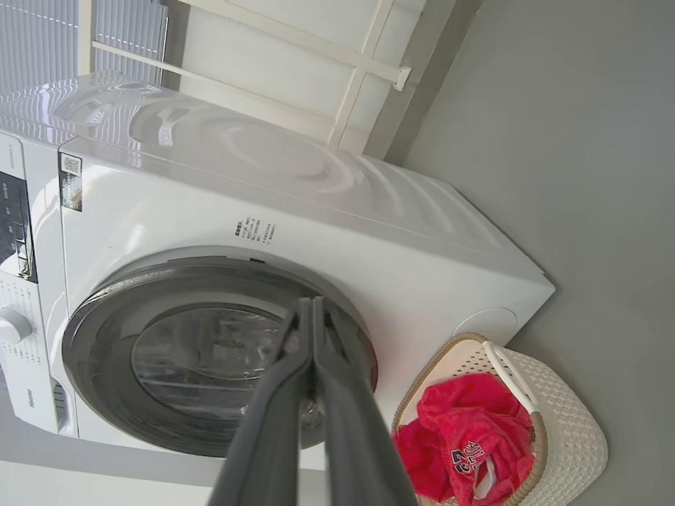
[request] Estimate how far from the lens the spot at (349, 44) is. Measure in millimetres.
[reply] 1085 millimetres
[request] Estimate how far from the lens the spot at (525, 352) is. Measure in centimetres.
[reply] 57.3 centimetres
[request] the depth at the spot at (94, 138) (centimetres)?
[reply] 37.4 centimetres
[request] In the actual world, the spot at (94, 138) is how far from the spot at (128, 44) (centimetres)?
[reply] 94.1 centimetres
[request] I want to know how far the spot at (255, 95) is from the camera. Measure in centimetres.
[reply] 112.2 centimetres
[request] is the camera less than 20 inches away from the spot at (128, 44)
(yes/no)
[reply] no
